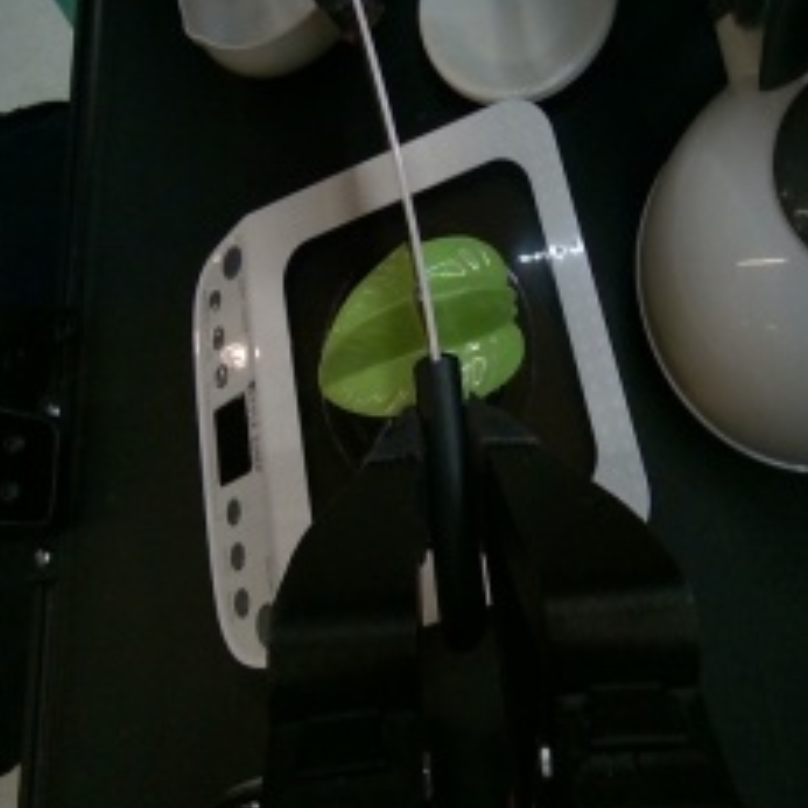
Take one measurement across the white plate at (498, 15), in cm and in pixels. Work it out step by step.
True size ≈ 9.8 cm
Edges: (421, 19), (610, 19)
Apparent size = 610 − 421 = 189 px
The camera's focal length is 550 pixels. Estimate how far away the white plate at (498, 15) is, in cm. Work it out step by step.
Depth = focal length × true size ÷ apparent size = 550 × 9.8 ÷ 189 = 28.5 cm
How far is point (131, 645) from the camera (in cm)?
26.4
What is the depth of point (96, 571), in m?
0.276
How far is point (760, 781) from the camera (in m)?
0.201
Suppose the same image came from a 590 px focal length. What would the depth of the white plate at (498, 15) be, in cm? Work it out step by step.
Depth = focal length × true size ÷ apparent size = 590 × 9.8 ÷ 189 = 30.6 cm
